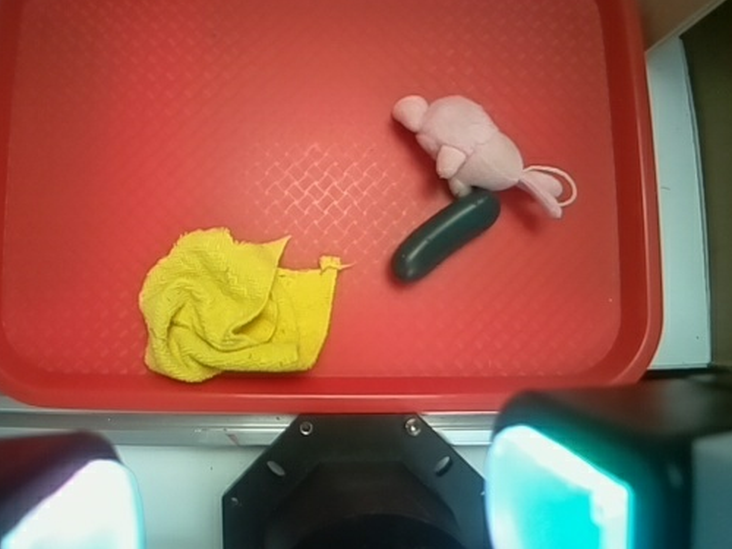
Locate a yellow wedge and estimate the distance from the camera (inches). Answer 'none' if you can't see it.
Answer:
none
Can you tell how far the spot at pixel (34, 255) is from the camera? No need to be exact.
Answer:
10 inches.
Distance from camera to the spot at pixel (53, 113): does it exceed 5 inches?
Answer:
Yep.
